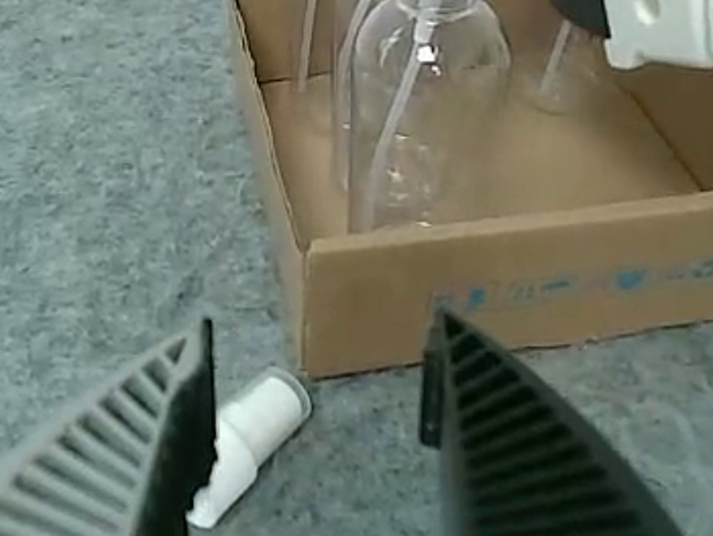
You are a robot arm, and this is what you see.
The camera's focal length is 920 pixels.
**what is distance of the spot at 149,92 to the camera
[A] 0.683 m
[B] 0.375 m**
B

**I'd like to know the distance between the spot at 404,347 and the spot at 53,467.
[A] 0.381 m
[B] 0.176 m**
B

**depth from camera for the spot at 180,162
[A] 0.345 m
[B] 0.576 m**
A

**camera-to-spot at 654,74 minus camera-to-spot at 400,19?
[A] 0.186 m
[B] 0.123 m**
B

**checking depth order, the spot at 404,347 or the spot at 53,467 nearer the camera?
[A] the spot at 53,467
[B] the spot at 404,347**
A

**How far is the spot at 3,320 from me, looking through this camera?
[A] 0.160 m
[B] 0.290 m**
B

